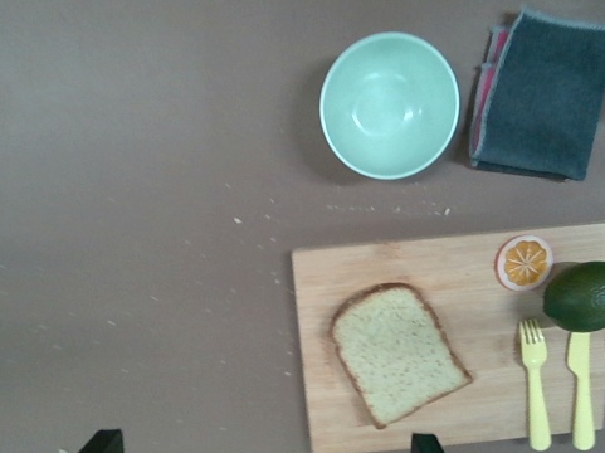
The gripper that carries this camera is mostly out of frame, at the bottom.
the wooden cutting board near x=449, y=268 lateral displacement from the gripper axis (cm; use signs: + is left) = -16.1
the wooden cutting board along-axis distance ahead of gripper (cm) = 33.1
